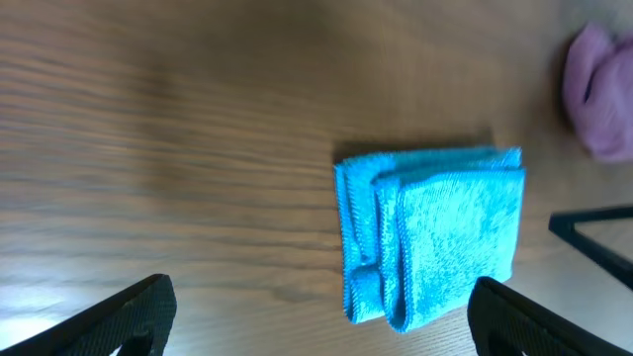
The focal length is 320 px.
In this picture, how far from the camera is the point at (286, 267)? Use cm. ~20.6 cm.
Of the two, the point at (351, 107) and the point at (159, 217), which is closest to the camera? The point at (159, 217).
Give me the depth of the point at (205, 147). Use cm. ~17.7 cm.
Where along the depth axis is the point at (469, 160), counting from the camera? Use cm. ~24.5 cm.
Going by depth from the camera, is the point at (275, 168) the nearer one relative to the point at (123, 160)? Return a boolean. False
Between the point at (286, 267) and the point at (123, 160), how far is it? Use cm. ~11.1 cm.
